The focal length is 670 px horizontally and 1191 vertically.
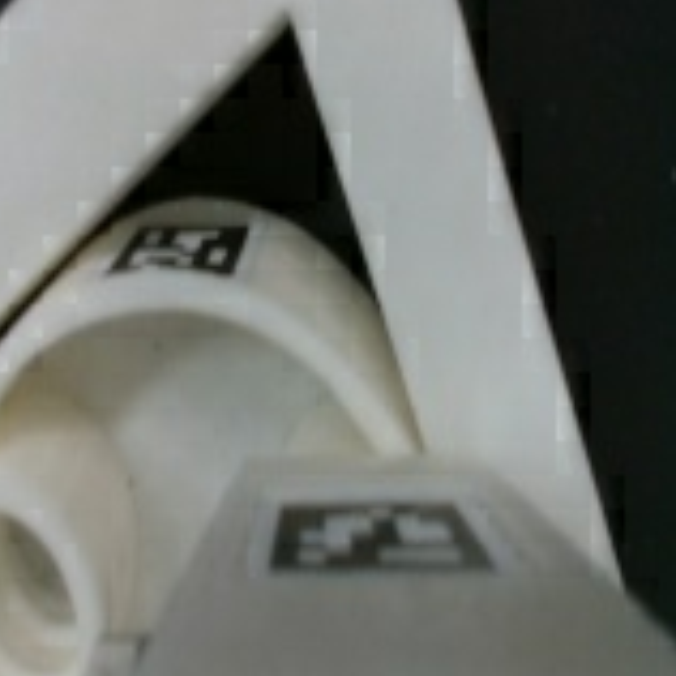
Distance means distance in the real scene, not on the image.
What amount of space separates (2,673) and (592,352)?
11.3 cm

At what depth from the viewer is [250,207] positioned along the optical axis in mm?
127

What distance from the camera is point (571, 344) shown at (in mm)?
126

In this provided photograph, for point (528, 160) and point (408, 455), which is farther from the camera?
point (528, 160)

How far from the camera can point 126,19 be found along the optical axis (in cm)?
9.5

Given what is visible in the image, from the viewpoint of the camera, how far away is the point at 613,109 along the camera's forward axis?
11.9 centimetres

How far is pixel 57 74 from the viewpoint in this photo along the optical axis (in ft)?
0.32

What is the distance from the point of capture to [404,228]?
96mm

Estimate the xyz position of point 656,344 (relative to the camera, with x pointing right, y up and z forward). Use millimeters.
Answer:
(58, -1, 125)

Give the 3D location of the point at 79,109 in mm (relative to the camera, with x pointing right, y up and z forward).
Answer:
(-38, 19, 98)

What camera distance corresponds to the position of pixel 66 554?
4.35 inches

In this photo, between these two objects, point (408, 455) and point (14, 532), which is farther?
point (14, 532)

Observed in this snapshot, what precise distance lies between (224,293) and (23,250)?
0.03 m

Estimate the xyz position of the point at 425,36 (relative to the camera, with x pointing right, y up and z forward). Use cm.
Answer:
(1.2, 2.3, 9.2)

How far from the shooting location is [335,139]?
9.5 centimetres

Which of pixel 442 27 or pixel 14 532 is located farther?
pixel 14 532

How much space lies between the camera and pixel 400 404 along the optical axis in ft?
0.34

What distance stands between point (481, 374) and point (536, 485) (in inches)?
0.50

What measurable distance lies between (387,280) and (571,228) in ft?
0.14

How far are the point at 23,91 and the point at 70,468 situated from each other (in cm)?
3.8
